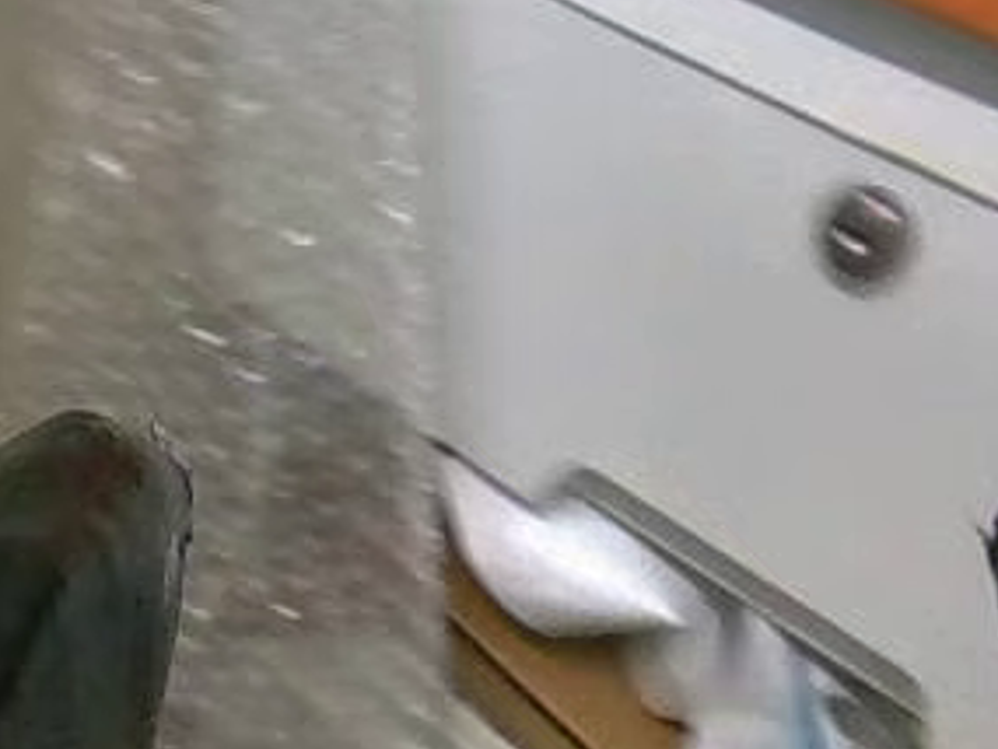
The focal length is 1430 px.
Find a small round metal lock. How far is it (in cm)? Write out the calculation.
Pixel: (866, 239)
Edge pixels: (843, 193), (887, 281)
Size in pixels = √((887 - 843)² + (281 - 193)²) = 98 px
Real size ≈ 2.0 cm
Distance from the camera = focal length × real size / size in pixels = 1430 × 2.0 / 98 = 29.2 cm
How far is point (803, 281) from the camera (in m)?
0.299
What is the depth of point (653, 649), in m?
0.386
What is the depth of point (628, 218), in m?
0.317
